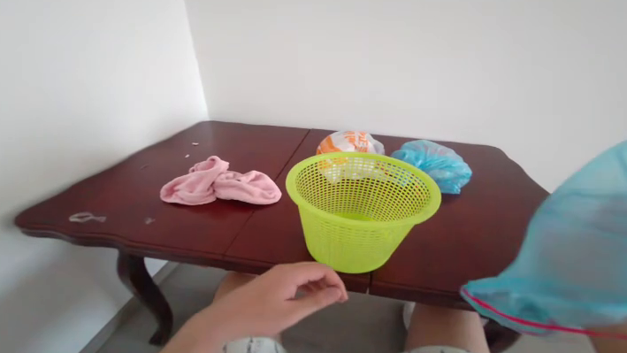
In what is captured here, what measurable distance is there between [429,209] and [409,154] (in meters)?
0.370

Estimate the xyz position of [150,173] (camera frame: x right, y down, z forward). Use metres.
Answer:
(-0.513, -0.018, 0.886)

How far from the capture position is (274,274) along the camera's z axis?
0.379m

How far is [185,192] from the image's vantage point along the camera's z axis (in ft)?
2.365

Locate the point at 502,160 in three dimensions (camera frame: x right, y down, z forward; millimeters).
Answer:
(712, -80, 1015)

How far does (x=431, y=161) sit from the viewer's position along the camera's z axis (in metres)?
0.774

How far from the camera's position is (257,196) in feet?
2.360

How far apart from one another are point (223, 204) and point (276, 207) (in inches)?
5.30

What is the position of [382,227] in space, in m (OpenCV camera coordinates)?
(0.100, 0.097, 0.417)

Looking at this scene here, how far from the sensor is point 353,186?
454 mm

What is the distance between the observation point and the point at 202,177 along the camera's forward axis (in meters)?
0.716

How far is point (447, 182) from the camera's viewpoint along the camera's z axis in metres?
0.786

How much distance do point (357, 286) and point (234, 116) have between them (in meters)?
1.094

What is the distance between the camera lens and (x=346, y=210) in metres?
0.417

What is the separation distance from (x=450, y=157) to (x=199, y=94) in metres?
1.090

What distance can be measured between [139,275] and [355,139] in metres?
0.808

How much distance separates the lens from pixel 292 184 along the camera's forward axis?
0.462 metres
